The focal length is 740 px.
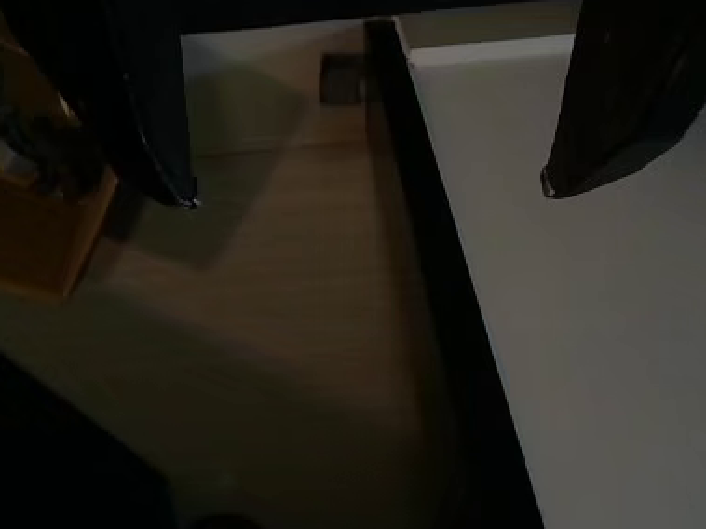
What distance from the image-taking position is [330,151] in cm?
87.4

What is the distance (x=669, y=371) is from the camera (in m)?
0.46

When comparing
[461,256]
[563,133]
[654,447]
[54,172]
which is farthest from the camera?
[54,172]

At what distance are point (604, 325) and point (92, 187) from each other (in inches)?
22.34

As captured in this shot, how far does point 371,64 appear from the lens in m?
0.75

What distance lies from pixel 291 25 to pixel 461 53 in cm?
17.8

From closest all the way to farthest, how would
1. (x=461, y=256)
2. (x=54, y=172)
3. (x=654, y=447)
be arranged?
(x=654, y=447) < (x=461, y=256) < (x=54, y=172)

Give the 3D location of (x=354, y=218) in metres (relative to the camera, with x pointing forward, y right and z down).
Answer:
(0.933, 0.000, -0.057)

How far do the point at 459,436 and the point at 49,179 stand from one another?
0.58 metres

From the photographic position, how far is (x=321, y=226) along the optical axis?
0.94 metres

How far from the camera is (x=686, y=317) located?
1.607 feet

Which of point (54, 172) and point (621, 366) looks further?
point (54, 172)

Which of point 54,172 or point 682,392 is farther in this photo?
point 54,172

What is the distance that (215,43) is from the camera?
788 millimetres

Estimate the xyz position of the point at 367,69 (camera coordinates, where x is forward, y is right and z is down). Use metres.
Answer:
(0.770, 0.013, -0.198)

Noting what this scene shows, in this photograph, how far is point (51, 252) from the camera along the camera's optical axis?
0.79 metres

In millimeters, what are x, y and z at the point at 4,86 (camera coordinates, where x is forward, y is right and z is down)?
(768, -369, -188)

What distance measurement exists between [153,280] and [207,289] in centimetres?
7.2

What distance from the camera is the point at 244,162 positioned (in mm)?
876

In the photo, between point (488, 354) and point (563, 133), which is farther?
point (488, 354)

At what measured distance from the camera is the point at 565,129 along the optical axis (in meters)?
0.11

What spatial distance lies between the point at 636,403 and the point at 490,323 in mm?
99

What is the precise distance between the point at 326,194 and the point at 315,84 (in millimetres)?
143
